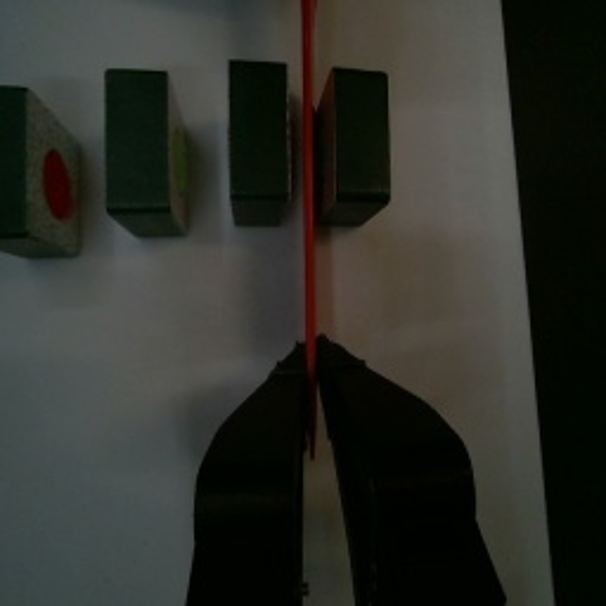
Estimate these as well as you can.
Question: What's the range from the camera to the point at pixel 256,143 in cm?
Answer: 11.3 centimeters

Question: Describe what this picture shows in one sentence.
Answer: Two black gripper fingers hold a thin red strip upright between dark green blocks standing in a row on a white surface.

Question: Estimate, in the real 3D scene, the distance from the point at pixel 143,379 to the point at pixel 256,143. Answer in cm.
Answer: 8.4 centimeters

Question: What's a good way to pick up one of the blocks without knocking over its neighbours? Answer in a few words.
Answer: Grip its sides and lift straight up.

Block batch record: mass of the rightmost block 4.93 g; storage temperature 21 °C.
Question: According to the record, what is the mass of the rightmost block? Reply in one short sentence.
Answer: The rightmost block has a mass of 4.93 g.

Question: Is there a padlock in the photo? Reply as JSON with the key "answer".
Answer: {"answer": "no"}

